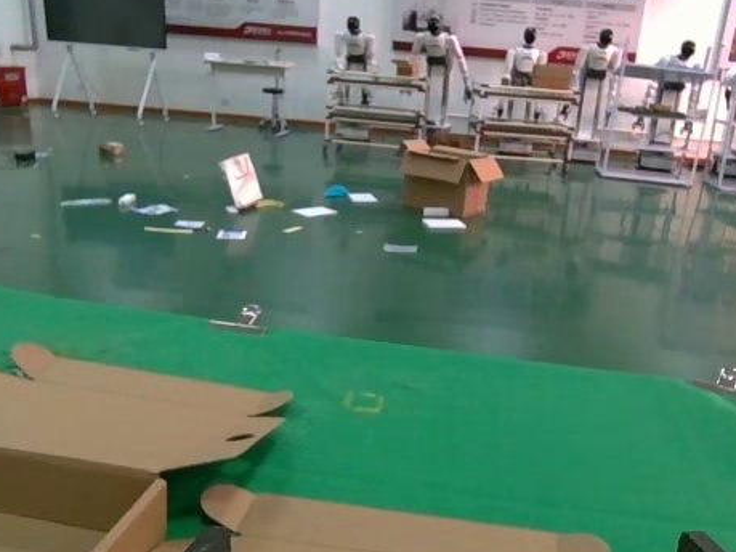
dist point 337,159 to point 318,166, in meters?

0.30 metres

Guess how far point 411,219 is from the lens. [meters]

4.32 metres

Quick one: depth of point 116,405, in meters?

0.59 metres

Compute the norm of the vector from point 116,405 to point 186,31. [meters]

6.37 metres

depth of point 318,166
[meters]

5.34 metres

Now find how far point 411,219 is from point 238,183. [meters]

1.17 metres

